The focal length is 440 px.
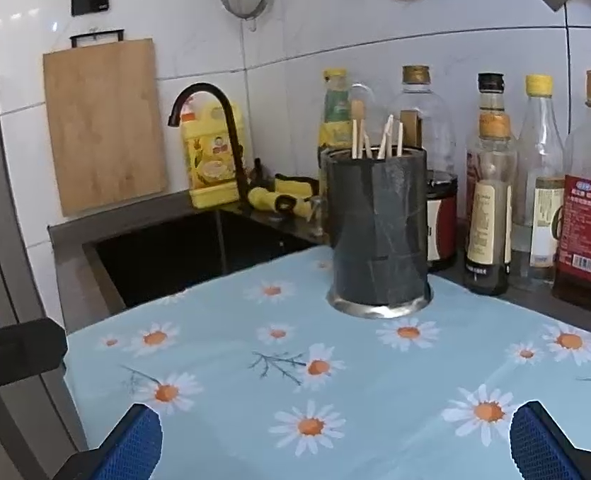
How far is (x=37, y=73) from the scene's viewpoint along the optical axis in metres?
0.772

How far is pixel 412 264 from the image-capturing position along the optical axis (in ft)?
1.426

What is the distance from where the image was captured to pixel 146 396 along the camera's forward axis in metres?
0.345

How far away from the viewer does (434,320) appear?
0.421 meters

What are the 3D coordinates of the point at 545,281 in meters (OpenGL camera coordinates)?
(0.287, -0.043, -0.443)

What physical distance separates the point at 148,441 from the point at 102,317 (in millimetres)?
454

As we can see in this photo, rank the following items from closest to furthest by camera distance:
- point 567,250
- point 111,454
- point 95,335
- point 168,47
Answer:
1. point 111,454
2. point 567,250
3. point 95,335
4. point 168,47

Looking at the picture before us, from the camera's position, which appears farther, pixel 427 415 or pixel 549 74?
pixel 549 74

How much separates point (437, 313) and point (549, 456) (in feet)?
1.208

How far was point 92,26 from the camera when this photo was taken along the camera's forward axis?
0.812 m

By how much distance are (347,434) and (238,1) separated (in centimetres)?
92.2

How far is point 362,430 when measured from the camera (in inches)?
11.22

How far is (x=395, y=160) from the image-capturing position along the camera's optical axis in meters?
0.397

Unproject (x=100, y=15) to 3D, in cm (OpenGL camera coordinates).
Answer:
(-44.0, 51.0, -81.4)

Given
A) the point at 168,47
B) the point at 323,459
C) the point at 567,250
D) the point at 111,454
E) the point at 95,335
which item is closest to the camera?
the point at 111,454

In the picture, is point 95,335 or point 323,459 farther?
point 95,335

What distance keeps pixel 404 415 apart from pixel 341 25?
661 millimetres

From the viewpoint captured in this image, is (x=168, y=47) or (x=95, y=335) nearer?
(x=95, y=335)

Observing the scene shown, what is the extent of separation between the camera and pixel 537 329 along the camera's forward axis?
1.235 ft

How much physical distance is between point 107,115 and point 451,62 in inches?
27.53

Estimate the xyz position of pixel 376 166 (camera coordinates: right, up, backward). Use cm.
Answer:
(7.5, 7.0, -39.7)

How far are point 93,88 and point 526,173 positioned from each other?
2.759ft

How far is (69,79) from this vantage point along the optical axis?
80.1cm
